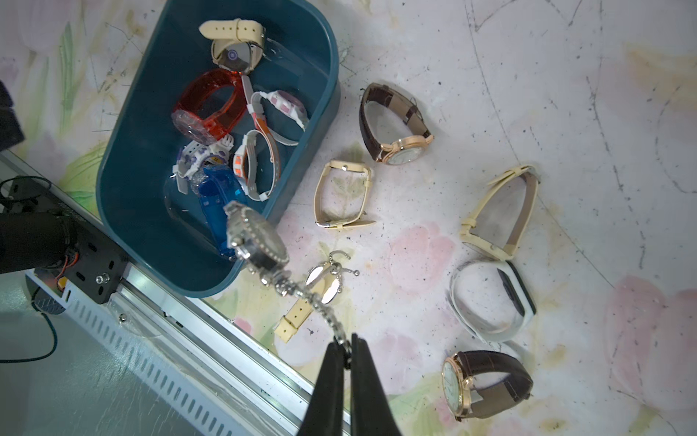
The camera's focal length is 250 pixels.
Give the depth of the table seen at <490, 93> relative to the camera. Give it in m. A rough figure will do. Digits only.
0.22
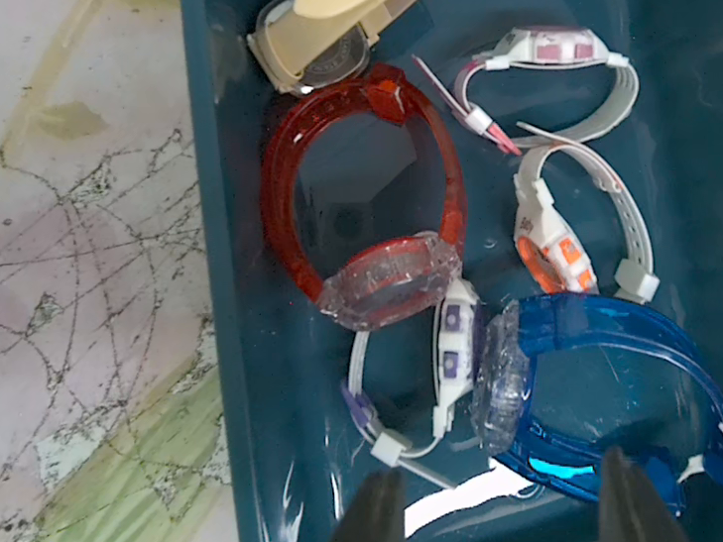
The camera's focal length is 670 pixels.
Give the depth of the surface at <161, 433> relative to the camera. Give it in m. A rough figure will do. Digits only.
0.24
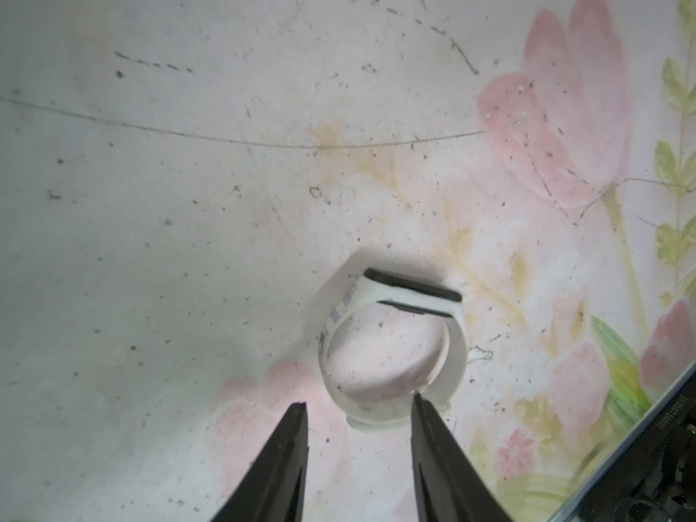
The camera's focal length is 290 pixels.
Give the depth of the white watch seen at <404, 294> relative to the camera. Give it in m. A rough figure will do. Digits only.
0.11
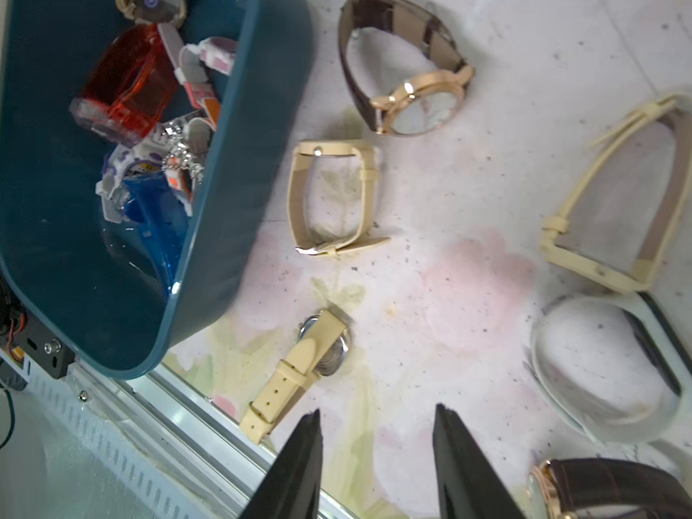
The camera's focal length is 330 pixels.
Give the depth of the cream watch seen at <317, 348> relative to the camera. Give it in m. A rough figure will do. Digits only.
0.20
